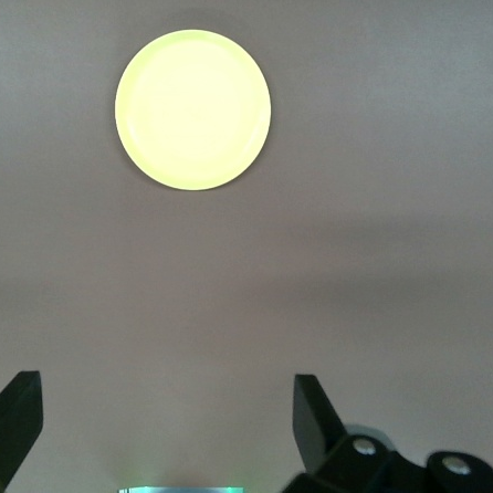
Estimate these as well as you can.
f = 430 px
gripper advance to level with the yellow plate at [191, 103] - 37.2 centimeters
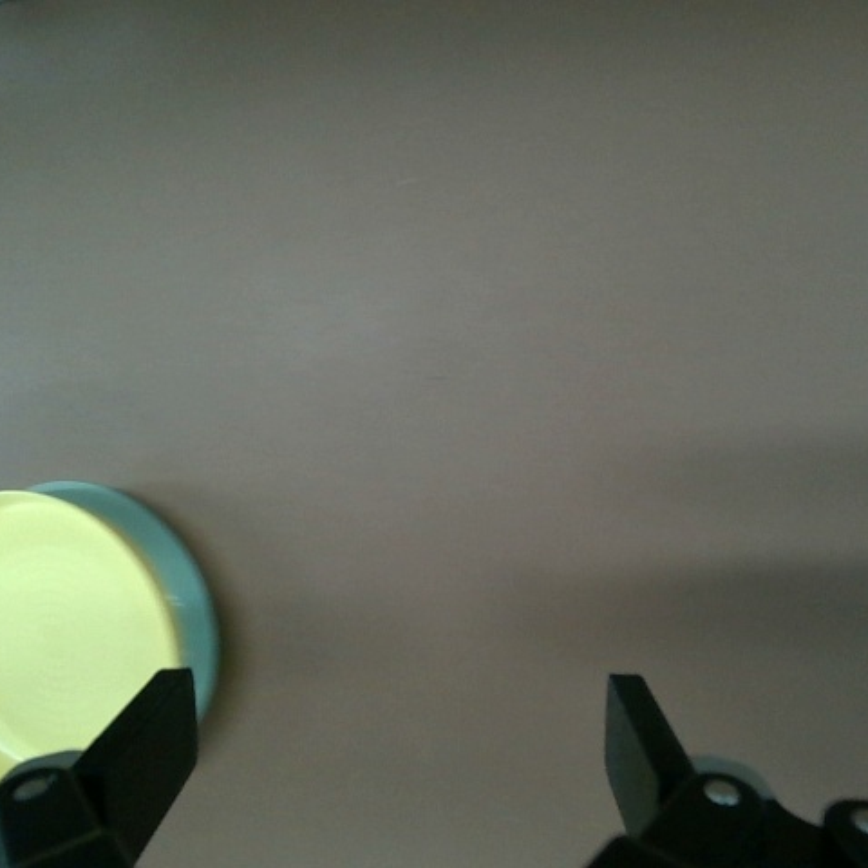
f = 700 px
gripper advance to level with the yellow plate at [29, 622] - 24.2 centimeters
